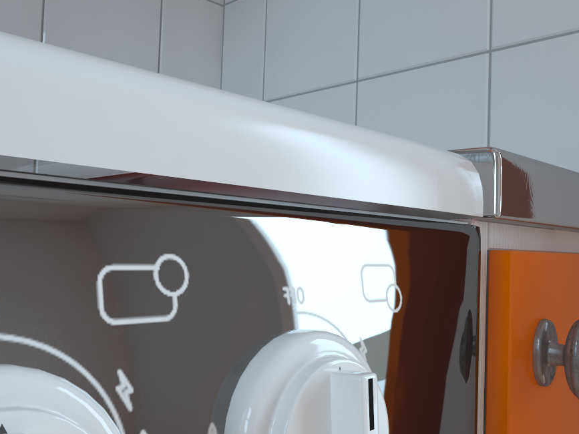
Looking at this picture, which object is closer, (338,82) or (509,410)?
(509,410)

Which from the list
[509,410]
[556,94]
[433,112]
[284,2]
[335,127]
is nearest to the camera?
[335,127]

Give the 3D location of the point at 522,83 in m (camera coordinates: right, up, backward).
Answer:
(0.25, 0.14, -0.64)

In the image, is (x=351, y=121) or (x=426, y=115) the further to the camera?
(x=351, y=121)

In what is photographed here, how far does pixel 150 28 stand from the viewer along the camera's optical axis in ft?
3.01

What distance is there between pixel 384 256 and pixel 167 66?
807mm

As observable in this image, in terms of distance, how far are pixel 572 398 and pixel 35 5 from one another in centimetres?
78

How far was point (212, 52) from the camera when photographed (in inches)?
39.5

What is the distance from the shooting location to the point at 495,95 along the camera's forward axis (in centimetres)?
66

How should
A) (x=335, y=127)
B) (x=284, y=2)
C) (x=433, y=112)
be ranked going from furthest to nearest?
(x=284, y=2) > (x=433, y=112) > (x=335, y=127)

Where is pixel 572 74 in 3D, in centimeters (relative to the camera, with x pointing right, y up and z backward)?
(28, 14, -61)

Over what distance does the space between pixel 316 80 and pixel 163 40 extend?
0.27 metres

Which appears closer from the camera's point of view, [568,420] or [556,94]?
[568,420]

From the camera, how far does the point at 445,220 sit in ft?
0.88

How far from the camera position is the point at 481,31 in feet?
2.23

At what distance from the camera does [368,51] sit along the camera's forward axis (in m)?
0.79

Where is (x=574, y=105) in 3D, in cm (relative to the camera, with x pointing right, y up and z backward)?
(28, 11, -60)

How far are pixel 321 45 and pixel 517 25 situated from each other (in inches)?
11.2

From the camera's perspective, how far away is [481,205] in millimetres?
267

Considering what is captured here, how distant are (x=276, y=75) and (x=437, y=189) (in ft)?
2.33

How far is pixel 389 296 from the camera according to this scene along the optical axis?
0.20 metres

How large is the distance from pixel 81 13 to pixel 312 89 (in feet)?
1.14

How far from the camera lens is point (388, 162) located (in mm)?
216
